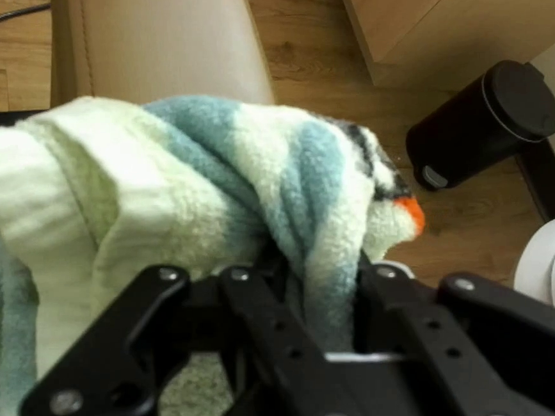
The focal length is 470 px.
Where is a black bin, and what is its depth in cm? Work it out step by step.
Pixel: (500, 116)
Edges: (461, 91), (497, 161)
Apparent size = √((497 − 461)² + (161 − 91)²) = 79 px
Actual size ≈ 19.1 cm
Depth = focal length × actual size / apparent size = 470 × 19.1 / 79 = 113.6 cm
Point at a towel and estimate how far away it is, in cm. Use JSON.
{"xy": [104, 189], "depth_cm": 14.3}
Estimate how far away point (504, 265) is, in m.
1.252
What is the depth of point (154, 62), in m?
0.214
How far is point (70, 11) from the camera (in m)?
0.220
